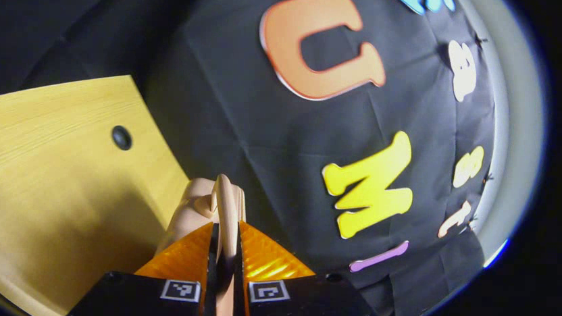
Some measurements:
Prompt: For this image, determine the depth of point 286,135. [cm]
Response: 47.4 centimeters.

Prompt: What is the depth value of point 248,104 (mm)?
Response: 428 millimeters.

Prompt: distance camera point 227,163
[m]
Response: 0.489 meters.

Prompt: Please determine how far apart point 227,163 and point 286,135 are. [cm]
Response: 15.4 centimeters.

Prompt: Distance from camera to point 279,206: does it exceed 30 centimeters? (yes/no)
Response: Yes.

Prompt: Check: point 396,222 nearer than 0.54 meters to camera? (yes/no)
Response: No.

